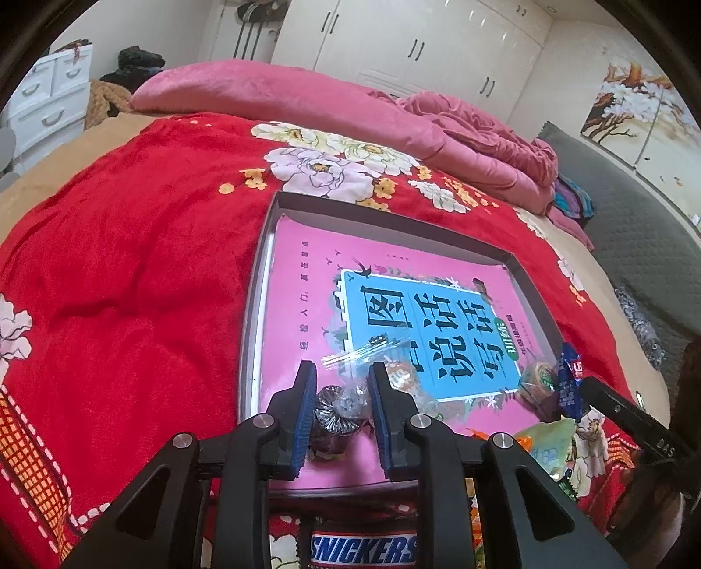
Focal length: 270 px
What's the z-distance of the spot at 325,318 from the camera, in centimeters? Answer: 19 cm
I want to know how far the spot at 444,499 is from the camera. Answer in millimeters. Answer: 45 mm
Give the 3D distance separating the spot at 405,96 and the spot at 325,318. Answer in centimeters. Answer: 265 cm
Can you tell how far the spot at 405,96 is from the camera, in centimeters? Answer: 194 cm
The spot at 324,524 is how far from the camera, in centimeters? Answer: 10 cm
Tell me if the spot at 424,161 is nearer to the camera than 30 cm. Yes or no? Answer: no
